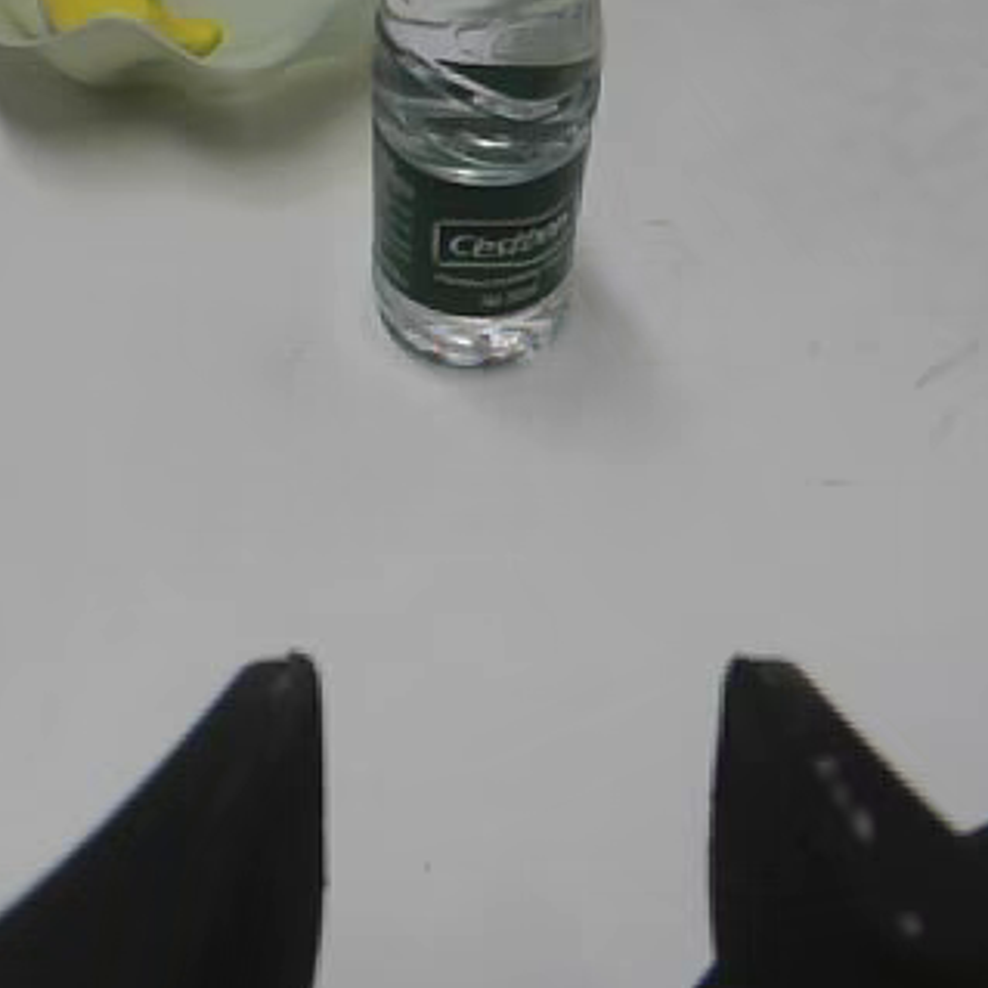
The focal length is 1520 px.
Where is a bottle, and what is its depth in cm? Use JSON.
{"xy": [487, 57], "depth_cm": 35.5}
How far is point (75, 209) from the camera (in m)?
0.481
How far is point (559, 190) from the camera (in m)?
0.397
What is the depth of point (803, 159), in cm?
51.2
